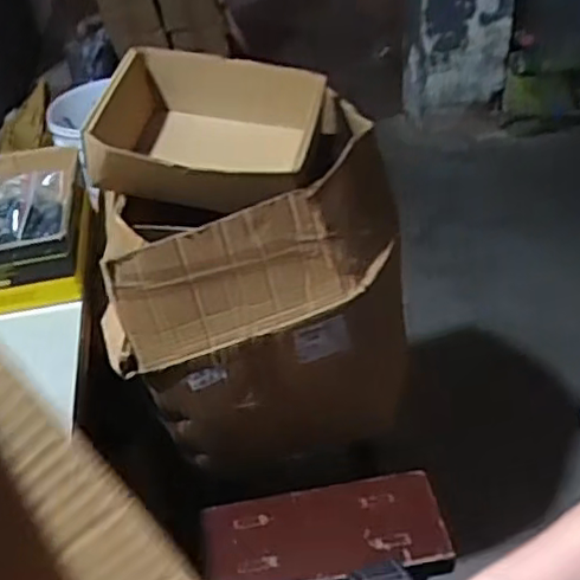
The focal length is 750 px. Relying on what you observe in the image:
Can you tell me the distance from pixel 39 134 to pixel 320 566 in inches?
80.79

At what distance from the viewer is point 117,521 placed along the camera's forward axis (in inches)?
11.00

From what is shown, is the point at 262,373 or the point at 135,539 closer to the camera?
the point at 135,539

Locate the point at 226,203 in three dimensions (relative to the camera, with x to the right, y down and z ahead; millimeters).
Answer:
(-85, -117, 1006)

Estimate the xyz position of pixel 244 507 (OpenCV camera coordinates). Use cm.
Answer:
(-6.4, 30.7, 105.0)

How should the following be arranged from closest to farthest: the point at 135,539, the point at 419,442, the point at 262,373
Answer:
the point at 135,539, the point at 262,373, the point at 419,442

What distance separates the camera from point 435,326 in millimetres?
2091

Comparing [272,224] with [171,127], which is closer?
[272,224]

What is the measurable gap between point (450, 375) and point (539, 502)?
406 mm

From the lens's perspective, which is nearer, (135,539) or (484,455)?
(135,539)

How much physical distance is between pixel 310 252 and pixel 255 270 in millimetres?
78

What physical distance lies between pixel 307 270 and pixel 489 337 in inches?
46.76

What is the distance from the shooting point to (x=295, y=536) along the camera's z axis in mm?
1013

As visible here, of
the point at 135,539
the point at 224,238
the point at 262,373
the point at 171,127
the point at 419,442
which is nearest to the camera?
the point at 135,539

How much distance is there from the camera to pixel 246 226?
3.014 feet

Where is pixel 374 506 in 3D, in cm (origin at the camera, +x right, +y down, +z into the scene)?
(11.8, 30.1, 104.0)

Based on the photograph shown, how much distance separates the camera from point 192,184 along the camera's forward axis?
0.96m

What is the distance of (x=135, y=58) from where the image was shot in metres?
1.02

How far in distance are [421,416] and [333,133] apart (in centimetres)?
99.0

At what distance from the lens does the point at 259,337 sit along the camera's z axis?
0.97 m

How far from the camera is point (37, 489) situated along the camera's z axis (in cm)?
28.7

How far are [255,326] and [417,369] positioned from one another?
99.6 cm

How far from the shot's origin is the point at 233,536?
101.2cm
